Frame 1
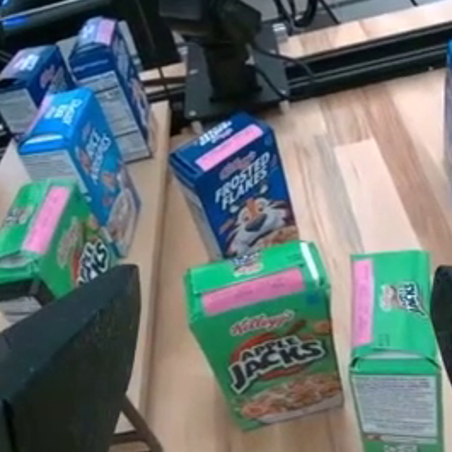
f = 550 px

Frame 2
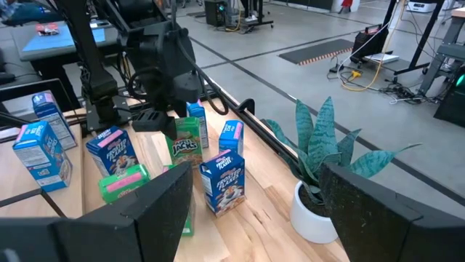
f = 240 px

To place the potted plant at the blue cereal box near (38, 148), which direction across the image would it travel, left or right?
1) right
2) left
2
